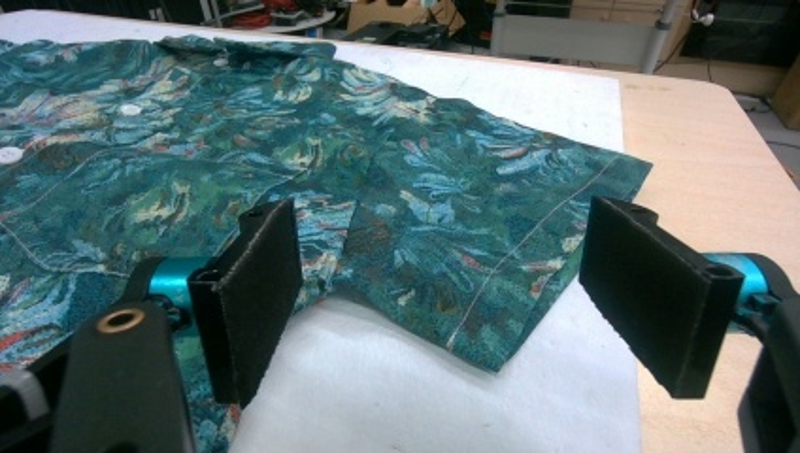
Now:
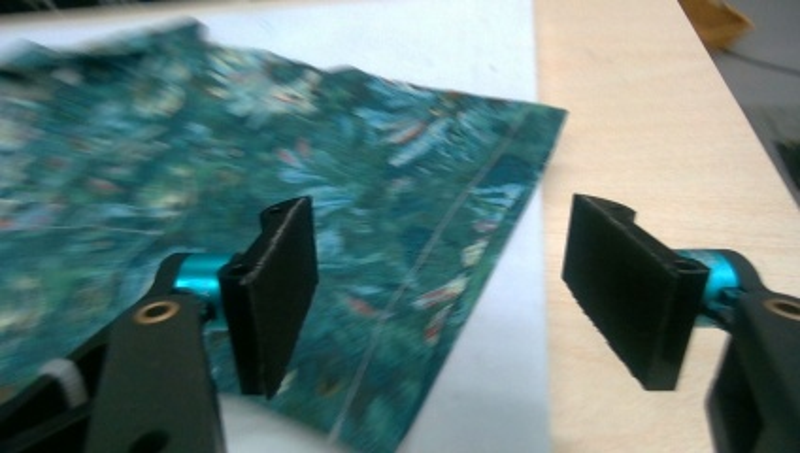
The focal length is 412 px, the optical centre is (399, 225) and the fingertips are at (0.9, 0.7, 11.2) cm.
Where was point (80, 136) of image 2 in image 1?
[221, 102]
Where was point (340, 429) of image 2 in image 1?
[455, 339]
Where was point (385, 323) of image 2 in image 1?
[492, 277]
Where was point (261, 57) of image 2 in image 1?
[385, 79]
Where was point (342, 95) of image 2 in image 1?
[456, 117]
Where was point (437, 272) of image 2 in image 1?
[537, 251]
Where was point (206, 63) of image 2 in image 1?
[339, 74]
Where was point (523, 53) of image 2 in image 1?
[611, 120]
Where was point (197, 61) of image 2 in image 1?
[331, 71]
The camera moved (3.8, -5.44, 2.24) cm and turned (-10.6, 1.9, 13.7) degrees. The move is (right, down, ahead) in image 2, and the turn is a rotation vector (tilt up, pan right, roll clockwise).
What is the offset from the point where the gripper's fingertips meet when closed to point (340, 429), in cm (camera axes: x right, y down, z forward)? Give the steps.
Match in image 1: (455, 339)
Lens distortion: small
With the camera's turn undone = (455, 339) rotated by (10.6, -1.9, -13.7) degrees = (455, 246)
Parallax in y = 246 - 429 = -183 px
Pixels from centre = 246 - 225 = 21 px
Depth = (focal length * move down - pixels from centre * move ahead) / parallax = (412 * (-5.44) - 21 * 2.24) / (-183) = (-2241.28 - 47.04) / (-183) = -2288.32 / (-183) = 12.5 cm
Right of the camera = (x - centre x) * depth / focal length = (340 - 399) * 12.5 / 412 = -1.8 cm
Down from the camera = (y - centre y) * depth / focal length = (429 - 225) * 12.5 / 412 = 6.2 cm
Offset = (right, down, depth) - fingertips = (-1.8, 6.2, 12.5) - (0.9, 0.7, 11.2) = (-2.7, 5.5, 1.3) cm
Is that point where the fingertips would close? no
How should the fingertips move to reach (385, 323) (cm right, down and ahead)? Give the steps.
Match in image 1: (492, 277)
Lens distortion: small
With the camera's turn undone = (492, 277) rotated by (10.6, -1.9, -13.7) degrees = (478, 179)
Parallax in y = 179 - 323 = -144 px
Pixels from centre = 179 - 225 = -46 px
Depth = (focal length * move down - pixels from centre * move ahead) / parallax = (412 * (-5.44) - (-46) * 2.24) / (-144) = (-2241.28 - (-103.04)) / (-144) = -2138.24 / (-144) = 14.8 cm
Right of the camera = (x - centre x) * depth / focal length = (385 - 399) * 14.8 / 412 = -0.5 cm
Down from the camera = (y - centre y) * depth / focal length = (323 - 225) * 14.8 / 412 = 3.5 cm
Offset = (right, down, depth) - fingertips = (-0.5, 3.5, 14.8) - (0.9, 0.7, 11.2) = (-1.4, 2.8, 3.6) cm
Is that point where the fingertips would close? no
